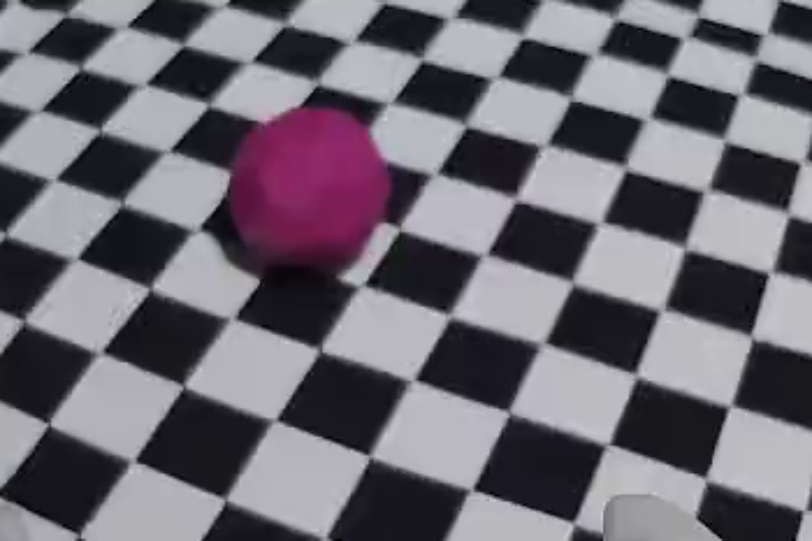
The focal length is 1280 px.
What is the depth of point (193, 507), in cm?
22.5
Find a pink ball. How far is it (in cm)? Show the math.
Position in the image: (309, 189)
Opposite edges: (230, 180), (391, 196)
Size in the image = sqrt((391 - 230)**2 + (196 - 180)**2) = 162 px
Actual size ~ 3.3 cm
Depth = focal length * actual size / size in the image = 1280 * 3.3 / 162 = 26.1 cm
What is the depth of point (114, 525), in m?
0.22
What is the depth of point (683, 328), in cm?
26.6
